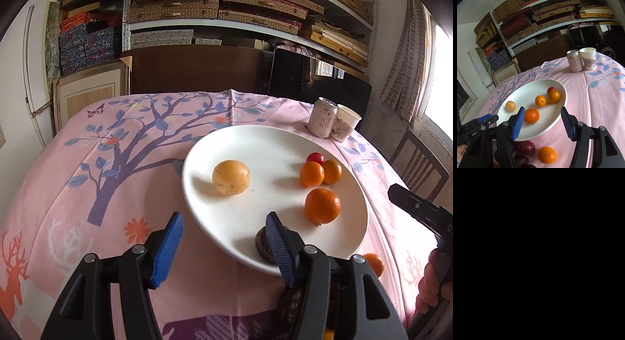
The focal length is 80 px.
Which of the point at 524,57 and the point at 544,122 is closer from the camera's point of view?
the point at 544,122

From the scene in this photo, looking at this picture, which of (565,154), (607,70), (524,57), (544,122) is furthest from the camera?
(524,57)

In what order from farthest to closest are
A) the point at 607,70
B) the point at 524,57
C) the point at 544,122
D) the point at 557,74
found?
the point at 524,57 > the point at 557,74 > the point at 607,70 > the point at 544,122

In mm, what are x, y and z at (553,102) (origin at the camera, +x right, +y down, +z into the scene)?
(36, 52, 219)

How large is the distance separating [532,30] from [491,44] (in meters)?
0.971

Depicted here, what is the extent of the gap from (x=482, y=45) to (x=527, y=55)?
3.453 feet

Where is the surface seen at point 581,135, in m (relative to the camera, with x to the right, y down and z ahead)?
(0.036, 0.046, 0.054)

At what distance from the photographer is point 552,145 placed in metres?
0.135

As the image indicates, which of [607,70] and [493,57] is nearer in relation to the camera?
[607,70]

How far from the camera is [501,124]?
0.226 feet

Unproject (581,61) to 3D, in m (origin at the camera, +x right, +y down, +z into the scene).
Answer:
(0.175, -0.098, 0.303)

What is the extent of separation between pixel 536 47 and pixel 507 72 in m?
0.628

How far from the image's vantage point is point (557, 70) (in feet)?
1.357

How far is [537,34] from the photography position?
3.132ft

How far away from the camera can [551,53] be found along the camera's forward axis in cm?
103.4

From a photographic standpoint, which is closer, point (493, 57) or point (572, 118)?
point (572, 118)

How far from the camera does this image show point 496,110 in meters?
0.353

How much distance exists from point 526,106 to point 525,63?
3.318 feet

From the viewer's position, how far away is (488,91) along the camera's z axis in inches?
50.79

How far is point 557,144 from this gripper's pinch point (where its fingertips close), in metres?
0.092

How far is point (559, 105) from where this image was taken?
0.210m

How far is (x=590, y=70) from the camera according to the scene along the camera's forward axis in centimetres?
28.5

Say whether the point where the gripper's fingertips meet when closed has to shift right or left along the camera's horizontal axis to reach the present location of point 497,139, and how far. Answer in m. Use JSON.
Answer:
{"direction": "left", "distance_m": 0.043}

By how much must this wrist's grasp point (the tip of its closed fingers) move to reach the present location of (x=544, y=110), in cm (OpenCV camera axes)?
(0.6, 3.5, 9.6)

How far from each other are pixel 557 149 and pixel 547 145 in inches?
0.98

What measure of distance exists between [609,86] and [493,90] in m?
1.692

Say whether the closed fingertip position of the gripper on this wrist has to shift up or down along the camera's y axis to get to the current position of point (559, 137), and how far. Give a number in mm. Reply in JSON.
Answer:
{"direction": "down", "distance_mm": 76}
